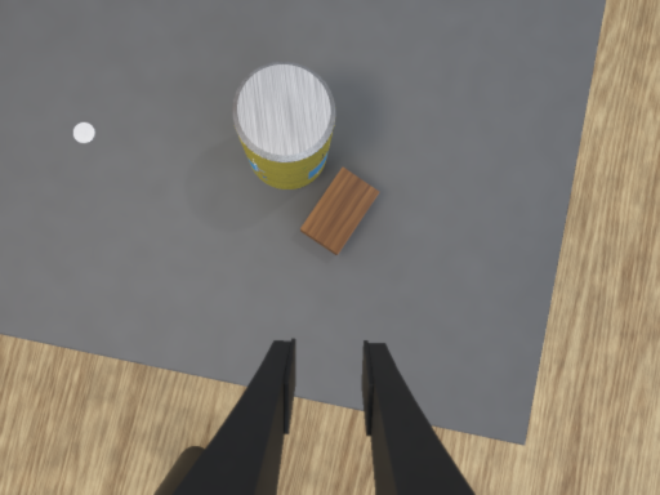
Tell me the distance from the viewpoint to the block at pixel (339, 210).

about 421 mm

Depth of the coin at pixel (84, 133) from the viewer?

about 429 mm

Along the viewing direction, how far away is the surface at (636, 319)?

about 1411 mm

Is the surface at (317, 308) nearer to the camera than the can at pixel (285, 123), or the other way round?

the can at pixel (285, 123)

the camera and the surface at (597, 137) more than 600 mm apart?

yes

